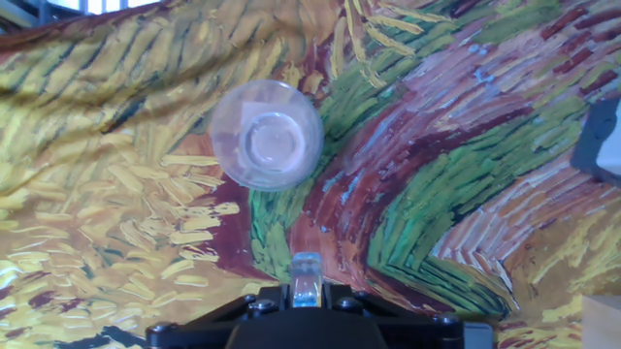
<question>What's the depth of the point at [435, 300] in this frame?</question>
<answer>45.1 centimetres.</answer>
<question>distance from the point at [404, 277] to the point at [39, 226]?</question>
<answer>36.9 centimetres.</answer>
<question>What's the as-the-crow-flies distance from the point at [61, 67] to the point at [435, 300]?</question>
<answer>44.3 centimetres.</answer>
